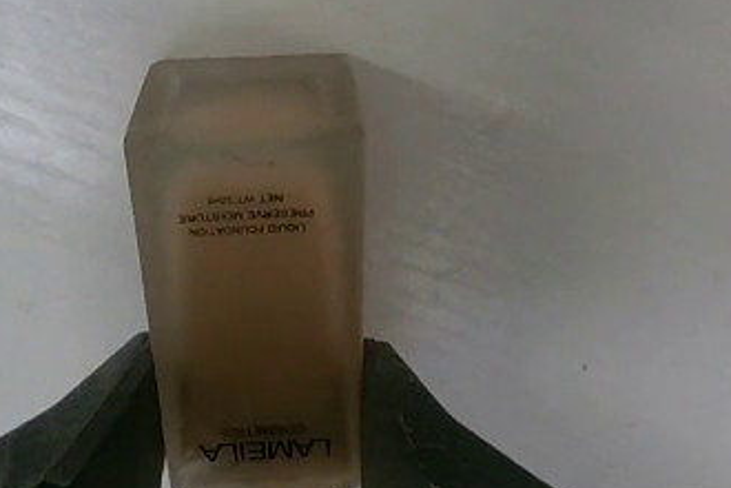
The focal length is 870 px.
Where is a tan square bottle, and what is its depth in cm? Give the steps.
Location: (244, 151)
Edges: (144, 286), (359, 278)
Span in pixels = sqrt((359 - 144)**2 + (286 - 278)**2) = 215 px
Real span ~ 3.0 cm
Distance = focal length * real span / span in pixels = 870 * 3.0 / 215 = 12.1 cm
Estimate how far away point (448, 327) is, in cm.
16.3
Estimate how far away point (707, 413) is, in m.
0.176
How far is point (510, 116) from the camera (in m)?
0.142
